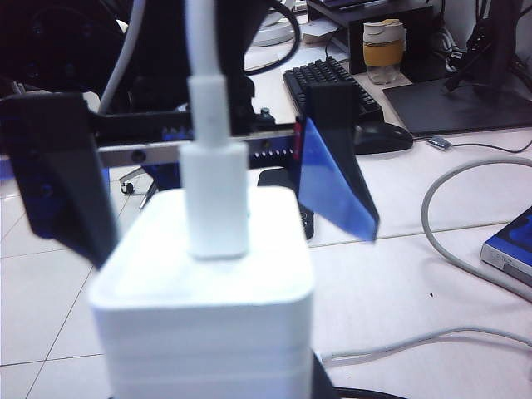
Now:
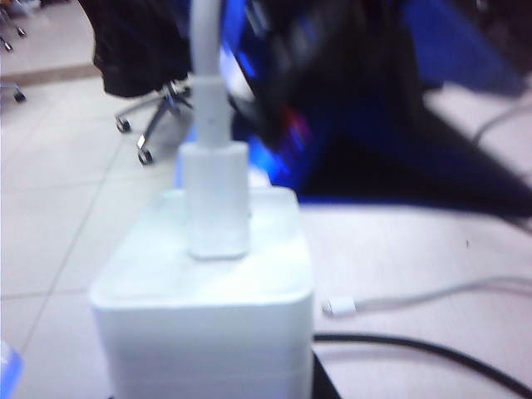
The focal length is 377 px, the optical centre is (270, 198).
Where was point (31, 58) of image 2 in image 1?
hidden
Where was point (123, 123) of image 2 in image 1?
[126, 185]
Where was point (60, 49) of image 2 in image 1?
hidden
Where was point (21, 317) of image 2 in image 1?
[17, 385]
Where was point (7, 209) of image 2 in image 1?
[11, 273]
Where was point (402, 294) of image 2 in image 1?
[369, 347]
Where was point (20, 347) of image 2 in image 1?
out of view
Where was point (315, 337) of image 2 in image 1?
hidden
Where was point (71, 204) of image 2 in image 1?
[73, 266]
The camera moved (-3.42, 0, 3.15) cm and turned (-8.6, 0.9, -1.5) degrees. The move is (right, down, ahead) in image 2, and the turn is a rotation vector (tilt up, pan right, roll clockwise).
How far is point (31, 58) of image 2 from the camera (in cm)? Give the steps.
Same point in image 1: hidden, so can't triangulate
Depth by eye ~ 305.1 cm
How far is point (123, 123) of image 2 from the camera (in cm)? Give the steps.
Same point in image 1: (126, 185)
Lens distortion: small
Without the rotation = (126, 185) rotated by (8.6, -0.9, 1.5) degrees = (118, 123)
Parallax in x = 118 - 123 = -5 px, too small to triangulate
Depth by eye ~ 208.9 cm
